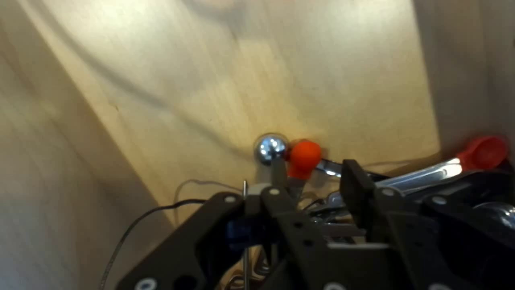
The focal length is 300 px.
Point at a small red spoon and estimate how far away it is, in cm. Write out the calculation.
Location: (305, 158)
Edge pixels: (297, 178), (310, 141)
Apparent size = √((310 − 297)² + (178 − 141)²) = 39 px
Real size ≈ 2.5 cm
Distance = focal length × real size / apparent size = 300 × 2.5 / 39 = 19.2 cm
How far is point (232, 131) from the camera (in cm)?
17.8
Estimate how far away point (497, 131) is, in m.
0.185
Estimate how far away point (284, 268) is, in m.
0.085
